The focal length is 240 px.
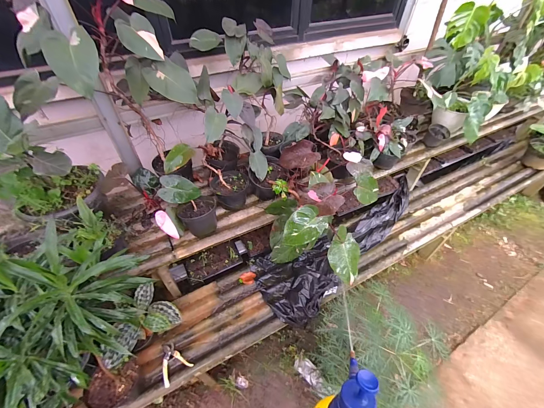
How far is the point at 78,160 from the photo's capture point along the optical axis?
1287mm

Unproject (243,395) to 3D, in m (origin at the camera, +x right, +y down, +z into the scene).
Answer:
(-0.146, 0.995, 1.272)

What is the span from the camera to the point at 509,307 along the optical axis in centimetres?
168.4

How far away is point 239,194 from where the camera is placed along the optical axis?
113.6 centimetres

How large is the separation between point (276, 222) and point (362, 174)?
0.431m

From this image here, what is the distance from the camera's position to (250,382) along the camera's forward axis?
1306 mm

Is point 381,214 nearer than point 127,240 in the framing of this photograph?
No

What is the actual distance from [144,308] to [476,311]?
6.400 ft

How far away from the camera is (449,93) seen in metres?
1.435

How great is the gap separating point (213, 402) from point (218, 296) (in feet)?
1.859

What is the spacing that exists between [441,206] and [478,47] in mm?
1088

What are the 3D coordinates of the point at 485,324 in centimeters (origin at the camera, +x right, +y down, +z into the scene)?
(130.7, 73.6, 150.3)

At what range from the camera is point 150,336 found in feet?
3.235

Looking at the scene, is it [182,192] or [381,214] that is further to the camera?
[381,214]

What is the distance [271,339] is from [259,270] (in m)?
0.468

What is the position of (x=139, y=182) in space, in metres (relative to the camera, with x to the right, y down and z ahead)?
(-0.659, -0.105, 1.215)

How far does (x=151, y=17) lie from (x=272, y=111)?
699 millimetres

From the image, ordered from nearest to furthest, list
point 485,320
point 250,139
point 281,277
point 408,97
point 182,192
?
1. point 182,192
2. point 250,139
3. point 281,277
4. point 485,320
5. point 408,97

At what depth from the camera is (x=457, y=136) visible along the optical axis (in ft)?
5.485

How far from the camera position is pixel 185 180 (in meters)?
1.006

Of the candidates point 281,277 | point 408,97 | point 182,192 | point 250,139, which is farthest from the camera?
point 408,97

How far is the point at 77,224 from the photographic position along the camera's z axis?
909mm

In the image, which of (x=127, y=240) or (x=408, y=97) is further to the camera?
(x=408, y=97)
